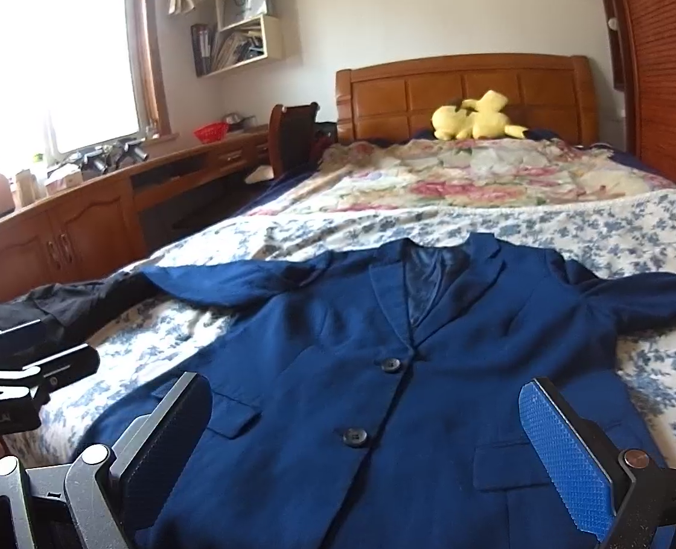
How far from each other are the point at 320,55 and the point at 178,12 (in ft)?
3.046

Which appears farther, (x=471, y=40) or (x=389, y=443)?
(x=471, y=40)

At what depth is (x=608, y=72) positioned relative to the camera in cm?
143.0

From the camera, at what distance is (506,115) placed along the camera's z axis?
5.478 feet

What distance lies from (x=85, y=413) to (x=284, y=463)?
25.6cm

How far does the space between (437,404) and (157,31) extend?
94.25 inches

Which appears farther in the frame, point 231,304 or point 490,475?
point 231,304

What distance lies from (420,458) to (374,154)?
5.294 ft

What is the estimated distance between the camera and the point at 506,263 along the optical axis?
532mm

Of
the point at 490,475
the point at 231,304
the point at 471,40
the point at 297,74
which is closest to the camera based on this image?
the point at 490,475

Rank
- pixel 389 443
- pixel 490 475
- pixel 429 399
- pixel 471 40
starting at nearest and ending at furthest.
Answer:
1. pixel 490 475
2. pixel 389 443
3. pixel 429 399
4. pixel 471 40

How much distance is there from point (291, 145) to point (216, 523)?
61.80 inches

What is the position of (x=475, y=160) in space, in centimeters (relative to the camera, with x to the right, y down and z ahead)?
(57.8, -48.5, 145.1)

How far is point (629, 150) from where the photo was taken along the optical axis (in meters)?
1.253

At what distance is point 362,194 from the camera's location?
3.869 feet

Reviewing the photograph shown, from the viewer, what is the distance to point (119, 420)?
303 millimetres

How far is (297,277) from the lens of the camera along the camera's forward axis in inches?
23.09

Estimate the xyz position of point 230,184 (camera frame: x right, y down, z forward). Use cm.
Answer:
(-60.0, -49.4, 197.0)

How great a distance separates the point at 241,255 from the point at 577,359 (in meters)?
0.673

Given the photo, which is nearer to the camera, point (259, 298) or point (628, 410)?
point (628, 410)

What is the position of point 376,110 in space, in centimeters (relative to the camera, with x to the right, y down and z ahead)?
(20.8, -92.3, 193.6)

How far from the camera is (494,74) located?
164.7 cm

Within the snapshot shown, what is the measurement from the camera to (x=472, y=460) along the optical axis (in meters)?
0.232
